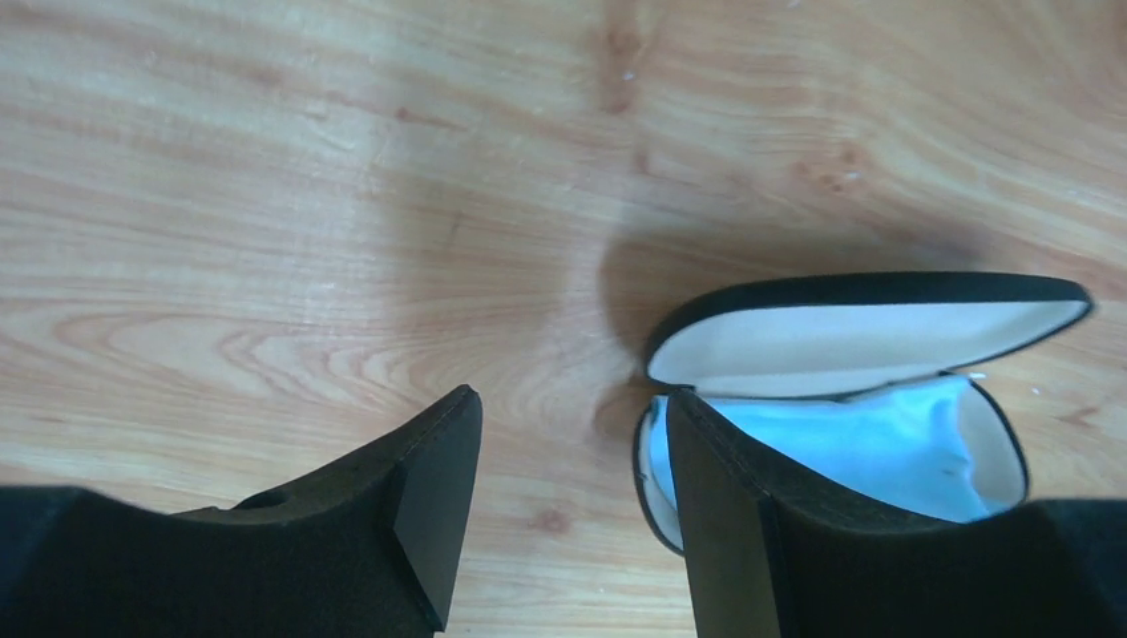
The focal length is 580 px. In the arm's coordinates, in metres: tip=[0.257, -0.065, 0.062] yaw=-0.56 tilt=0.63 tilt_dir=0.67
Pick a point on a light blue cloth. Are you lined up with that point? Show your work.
Light blue cloth: pixel (879, 441)
Going straight down, the gripper lands at: (536, 333)
Gap right in the picture ≈ 0.134 m
Gap up in the picture ≈ -0.047 m
Picture right, in the arm's axes = (cos(yaw), sin(yaw)) = (cos(-0.56), sin(-0.56)) = (0.847, -0.531)
Picture up, in the arm's axes = (-sin(yaw), cos(yaw)) = (0.531, 0.847)
Move = gap right * picture right + gap up * picture up = 0.134 * (0.847, -0.531) + (-0.047) * (0.531, 0.847) = (0.089, -0.111) m
Goal = tip + move = (0.257, -0.065) + (0.089, -0.111) = (0.346, -0.176) m
Distance to move = sqrt(0.089^2 + (-0.111)^2) = 0.142 m
Lined up (within 0.02 m)? 0.142 >= 0.02, so no
